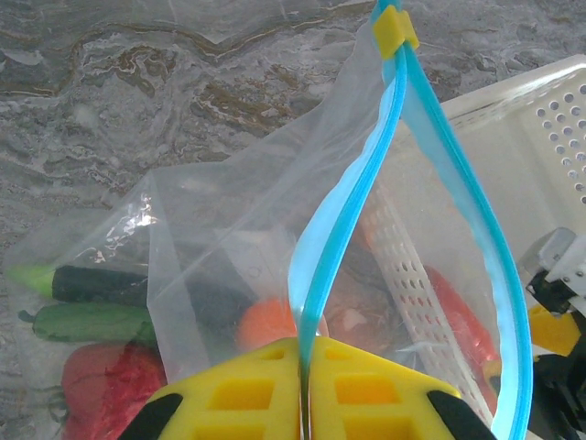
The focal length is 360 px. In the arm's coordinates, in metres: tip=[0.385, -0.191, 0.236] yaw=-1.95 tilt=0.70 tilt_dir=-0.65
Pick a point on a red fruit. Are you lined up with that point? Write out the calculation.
Red fruit: at (99, 385)
Going straight down, the gripper lands at: (247, 319)
Gap right in the image ≈ -0.100 m
Gap up in the image ≈ -0.041 m
Image right, in the arm's axes = (cos(yaw), sin(yaw)) = (cos(-1.95), sin(-1.95)) = (-0.370, -0.929)
Image up, in the arm's axes = (-sin(yaw), cos(yaw)) = (0.929, -0.370)
Move = gap right * image right + gap up * image up = -0.100 * (-0.370, -0.929) + (-0.041) * (0.929, -0.370) = (-0.001, 0.108) m
New position = tip + move = (0.385, -0.191) + (-0.001, 0.108) = (0.384, -0.083) m
Length of the move = sqrt((-0.001)^2 + 0.108^2) = 0.108 m
Lined up (within 0.02 m)? 0.108 >= 0.02, so no
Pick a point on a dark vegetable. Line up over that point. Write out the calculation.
Dark vegetable: at (105, 285)
Going straight down, the gripper lands at: (247, 319)
Gap right in the image ≈ -0.110 m
Gap up in the image ≈ 0.026 m
Image right, in the arm's axes = (cos(yaw), sin(yaw)) = (cos(-1.95), sin(-1.95)) = (-0.370, -0.929)
Image up, in the arm's axes = (-sin(yaw), cos(yaw)) = (0.929, -0.370)
Move = gap right * image right + gap up * image up = -0.110 * (-0.370, -0.929) + 0.026 * (0.929, -0.370) = (0.065, 0.093) m
New position = tip + move = (0.385, -0.191) + (0.065, 0.093) = (0.450, -0.098) m
Length of the move = sqrt(0.065^2 + 0.093^2) = 0.113 m
Lined up already (within 0.02 m)? 0.113 >= 0.02, so no
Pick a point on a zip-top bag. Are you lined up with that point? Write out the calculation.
Zip-top bag: at (220, 229)
Going straight down, the gripper lands at: (247, 319)
Gap right in the image ≈ -0.026 m
Gap up in the image ≈ 0.075 m
Image right, in the arm's axes = (cos(yaw), sin(yaw)) = (cos(-1.95), sin(-1.95)) = (-0.370, -0.929)
Image up, in the arm's axes = (-sin(yaw), cos(yaw)) = (0.929, -0.370)
Move = gap right * image right + gap up * image up = -0.026 * (-0.370, -0.929) + 0.075 * (0.929, -0.370) = (0.079, -0.004) m
New position = tip + move = (0.385, -0.191) + (0.079, -0.004) = (0.464, -0.195) m
Length of the move = sqrt(0.079^2 + (-0.004)^2) = 0.079 m
Lined up (within 0.02 m)? 0.079 >= 0.02, so no
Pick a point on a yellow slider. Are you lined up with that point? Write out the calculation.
Yellow slider: at (395, 28)
Going straight down, the gripper lands at: (247, 319)
Gap right in the image ≈ 0.025 m
Gap up in the image ≈ 0.092 m
Image right, in the arm's axes = (cos(yaw), sin(yaw)) = (cos(-1.95), sin(-1.95)) = (-0.370, -0.929)
Image up, in the arm's axes = (-sin(yaw), cos(yaw)) = (0.929, -0.370)
Move = gap right * image right + gap up * image up = 0.025 * (-0.370, -0.929) + 0.092 * (0.929, -0.370) = (0.076, -0.057) m
New position = tip + move = (0.385, -0.191) + (0.076, -0.057) = (0.461, -0.248) m
Length of the move = sqrt(0.076^2 + (-0.057)^2) = 0.095 m
Lined up (within 0.02 m)? 0.095 >= 0.02, so no
